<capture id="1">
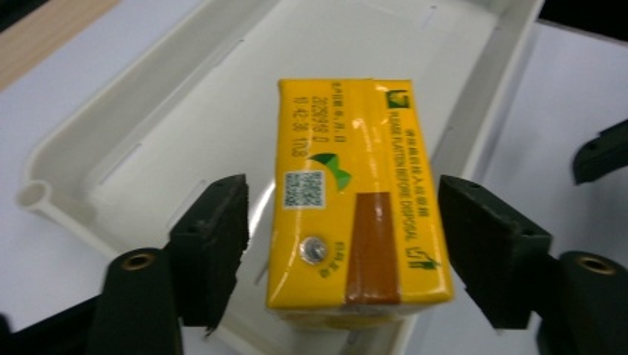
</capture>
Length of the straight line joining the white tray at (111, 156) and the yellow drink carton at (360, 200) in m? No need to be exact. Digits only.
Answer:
0.19
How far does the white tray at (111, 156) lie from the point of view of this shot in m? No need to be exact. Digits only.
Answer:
0.21
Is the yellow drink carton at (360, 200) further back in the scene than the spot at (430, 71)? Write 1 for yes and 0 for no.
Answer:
0
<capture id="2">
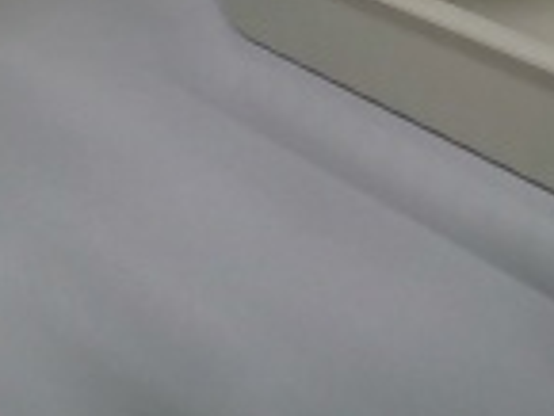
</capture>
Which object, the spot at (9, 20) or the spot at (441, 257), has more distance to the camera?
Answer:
spot at (9, 20)
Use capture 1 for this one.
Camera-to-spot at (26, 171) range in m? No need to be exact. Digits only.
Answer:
0.16
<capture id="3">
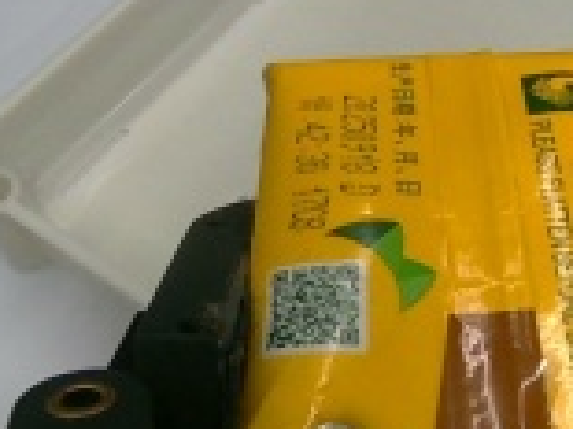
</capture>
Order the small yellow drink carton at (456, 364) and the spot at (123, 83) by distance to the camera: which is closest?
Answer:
small yellow drink carton at (456, 364)
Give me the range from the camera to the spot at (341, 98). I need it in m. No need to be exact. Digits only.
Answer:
0.10
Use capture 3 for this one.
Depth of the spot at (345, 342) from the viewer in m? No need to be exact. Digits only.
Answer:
0.08
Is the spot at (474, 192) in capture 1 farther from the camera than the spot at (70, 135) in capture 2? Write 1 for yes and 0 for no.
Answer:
0
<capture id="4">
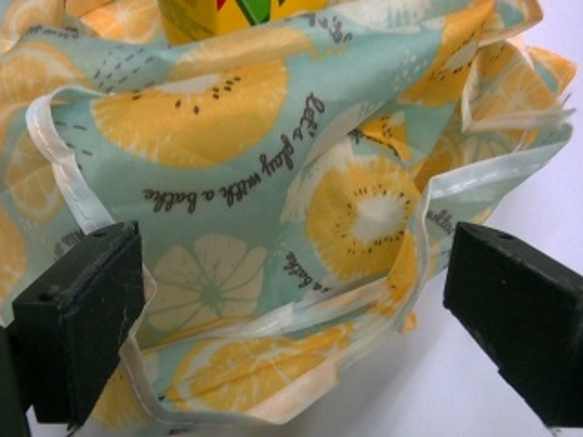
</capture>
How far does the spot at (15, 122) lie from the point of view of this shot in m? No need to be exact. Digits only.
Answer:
0.09
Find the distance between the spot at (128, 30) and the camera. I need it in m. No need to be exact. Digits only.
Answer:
0.20
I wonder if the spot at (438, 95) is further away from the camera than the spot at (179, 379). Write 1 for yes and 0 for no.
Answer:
1
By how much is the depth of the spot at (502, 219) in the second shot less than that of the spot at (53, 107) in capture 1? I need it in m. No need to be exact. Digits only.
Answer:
0.06
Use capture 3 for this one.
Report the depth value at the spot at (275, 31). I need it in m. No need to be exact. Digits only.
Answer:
0.33
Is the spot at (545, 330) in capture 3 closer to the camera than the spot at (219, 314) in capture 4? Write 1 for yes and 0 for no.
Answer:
1
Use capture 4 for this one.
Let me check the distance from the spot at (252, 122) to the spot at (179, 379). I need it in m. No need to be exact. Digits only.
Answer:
0.07
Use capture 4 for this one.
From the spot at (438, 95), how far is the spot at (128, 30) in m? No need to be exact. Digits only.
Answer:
0.16
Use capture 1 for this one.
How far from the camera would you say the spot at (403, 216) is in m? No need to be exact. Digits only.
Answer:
0.07
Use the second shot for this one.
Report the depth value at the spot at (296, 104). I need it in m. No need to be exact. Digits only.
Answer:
0.19
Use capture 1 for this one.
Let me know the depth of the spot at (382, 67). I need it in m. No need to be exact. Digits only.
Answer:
0.24
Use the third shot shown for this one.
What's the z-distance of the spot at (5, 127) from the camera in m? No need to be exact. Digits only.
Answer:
0.27
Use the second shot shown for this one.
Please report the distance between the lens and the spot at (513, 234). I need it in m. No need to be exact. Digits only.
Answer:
0.16
